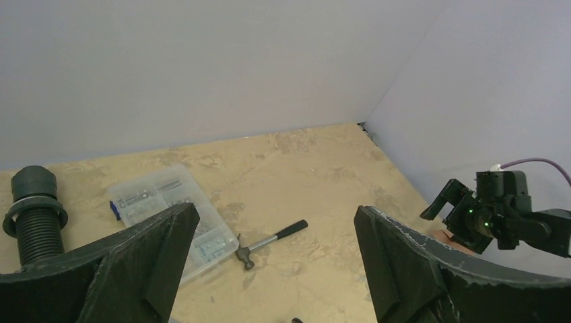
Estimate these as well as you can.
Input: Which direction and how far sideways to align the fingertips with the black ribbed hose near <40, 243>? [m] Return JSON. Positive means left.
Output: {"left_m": 0.33}
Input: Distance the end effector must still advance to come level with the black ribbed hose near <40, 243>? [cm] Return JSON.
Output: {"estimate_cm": 10}
